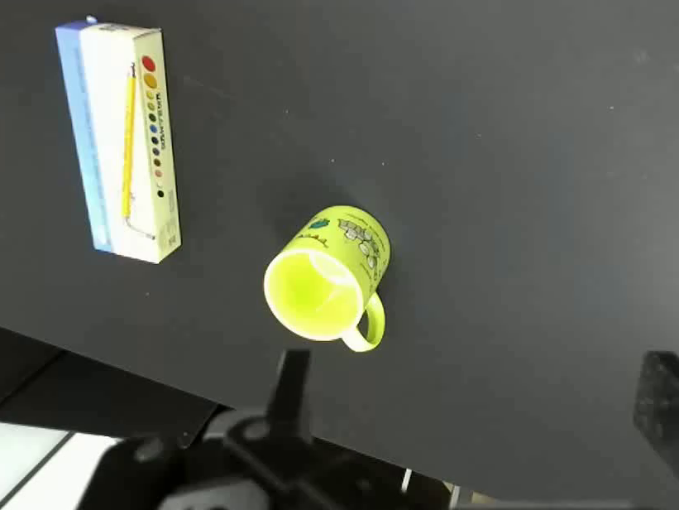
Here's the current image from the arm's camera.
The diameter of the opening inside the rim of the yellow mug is 7.5 cm.
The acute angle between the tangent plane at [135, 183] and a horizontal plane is 5°.
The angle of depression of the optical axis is 57°.
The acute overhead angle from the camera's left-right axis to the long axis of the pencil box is 88°.
